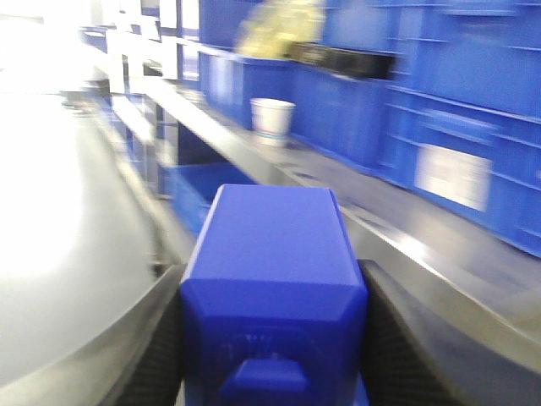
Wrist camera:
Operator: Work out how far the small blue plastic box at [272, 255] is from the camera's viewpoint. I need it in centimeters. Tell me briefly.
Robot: About 10.6 cm from the camera.
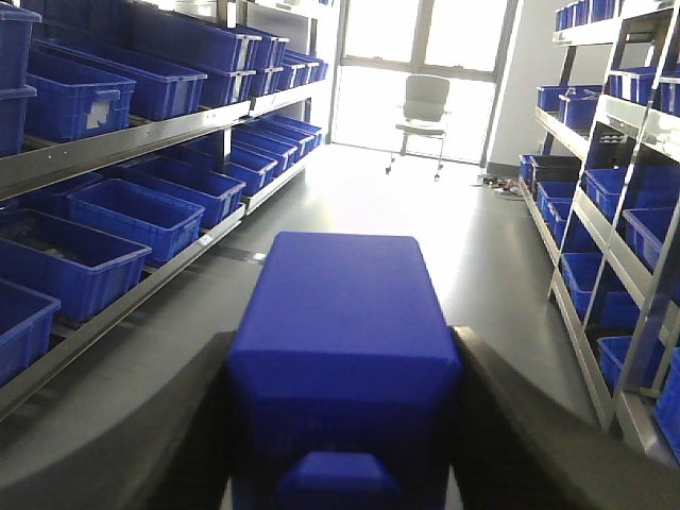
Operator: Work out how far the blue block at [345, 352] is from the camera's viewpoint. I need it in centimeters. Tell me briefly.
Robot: About 9.5 cm from the camera.
